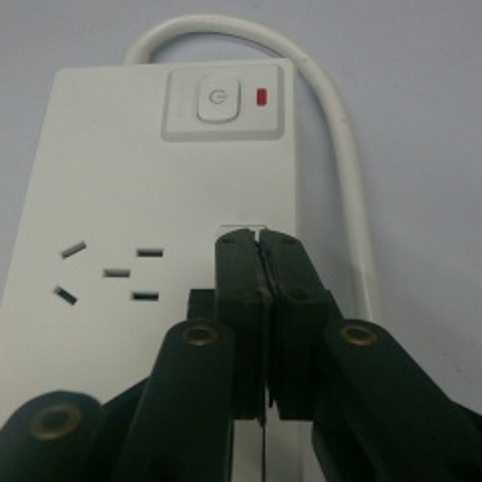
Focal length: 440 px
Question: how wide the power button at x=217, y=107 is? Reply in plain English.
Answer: Looks like 1.2 centimeters.

